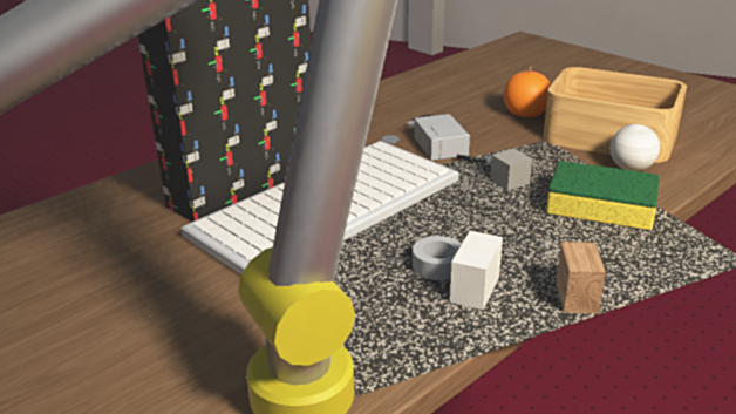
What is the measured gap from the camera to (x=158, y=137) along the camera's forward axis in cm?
82.5

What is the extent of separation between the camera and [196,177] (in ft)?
2.691

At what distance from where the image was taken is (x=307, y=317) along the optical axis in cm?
52.6

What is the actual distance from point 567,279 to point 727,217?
1.595 m

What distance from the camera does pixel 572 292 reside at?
2.244 feet

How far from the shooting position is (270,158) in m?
0.893

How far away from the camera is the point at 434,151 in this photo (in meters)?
0.967

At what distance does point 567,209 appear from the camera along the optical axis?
838mm

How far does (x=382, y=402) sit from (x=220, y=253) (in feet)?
0.832

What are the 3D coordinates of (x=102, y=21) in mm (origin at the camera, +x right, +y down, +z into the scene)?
(-154, -107, 445)

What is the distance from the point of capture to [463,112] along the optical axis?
3.636 feet

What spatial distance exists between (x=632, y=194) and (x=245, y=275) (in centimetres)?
45.6

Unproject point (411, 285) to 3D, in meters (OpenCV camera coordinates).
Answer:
(0.042, 0.075, 0.736)

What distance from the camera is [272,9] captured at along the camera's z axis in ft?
2.698

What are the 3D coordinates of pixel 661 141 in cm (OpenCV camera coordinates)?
(36.0, -8.0, 94.4)

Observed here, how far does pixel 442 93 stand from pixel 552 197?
383mm
